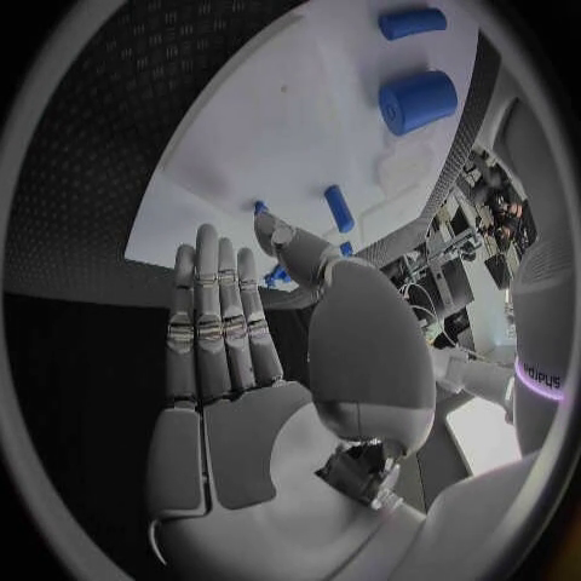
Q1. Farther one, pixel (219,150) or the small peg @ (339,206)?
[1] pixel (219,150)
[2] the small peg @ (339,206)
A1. 2

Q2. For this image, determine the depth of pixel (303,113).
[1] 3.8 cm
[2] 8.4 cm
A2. 2

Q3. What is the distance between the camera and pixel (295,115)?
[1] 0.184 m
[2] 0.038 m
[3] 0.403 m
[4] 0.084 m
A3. 4

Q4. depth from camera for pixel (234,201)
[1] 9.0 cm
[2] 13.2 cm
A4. 2

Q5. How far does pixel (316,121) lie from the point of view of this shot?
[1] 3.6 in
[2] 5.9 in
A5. 1

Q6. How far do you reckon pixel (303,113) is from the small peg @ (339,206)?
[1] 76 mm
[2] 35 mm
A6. 1

